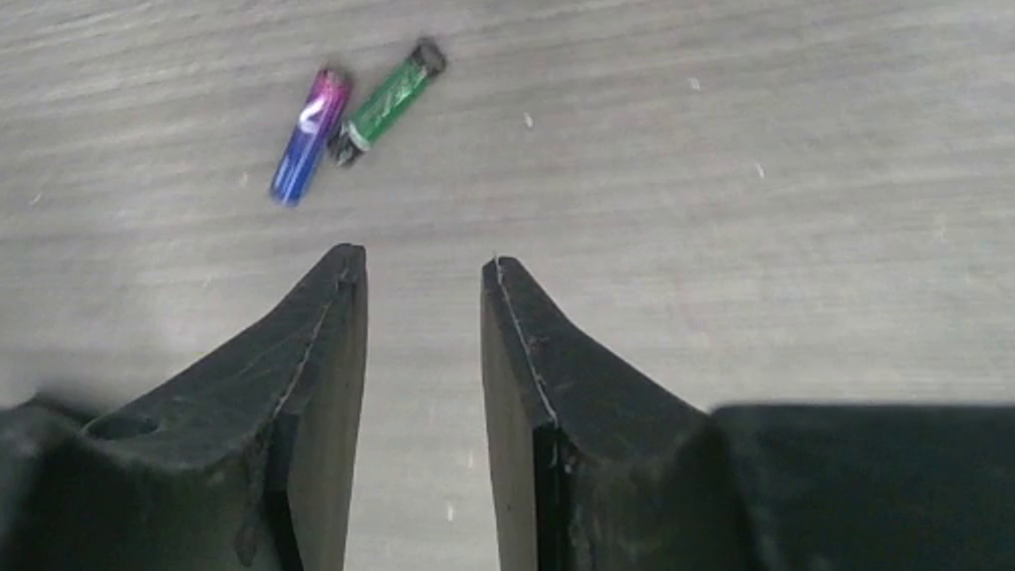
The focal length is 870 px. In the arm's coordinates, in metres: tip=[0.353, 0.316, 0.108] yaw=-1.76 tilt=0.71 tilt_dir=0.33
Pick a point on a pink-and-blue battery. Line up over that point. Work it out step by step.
Pink-and-blue battery: at (324, 105)
Spot straight below the gripper: (565, 150)
Offset right in the image ≈ -0.068 m
Offset up in the image ≈ 0.008 m
Image right, in the arm's axes = (cos(yaw), sin(yaw)) = (cos(-1.76), sin(-1.76)) = (-0.188, -0.982)
Image up, in the arm's axes = (-sin(yaw), cos(yaw)) = (0.982, -0.188)
Move = offset right × image right + offset up × image up = -0.068 × (-0.188, -0.982) + 0.008 × (0.982, -0.188) = (0.021, 0.065) m
Target = tip + move = (0.353, 0.316) + (0.021, 0.065) = (0.374, 0.381) m
Length of the move = √(0.021² + 0.065²) = 0.068 m
Lined up before the move (within 0.02 m)? 0.068 ≥ 0.02, so no
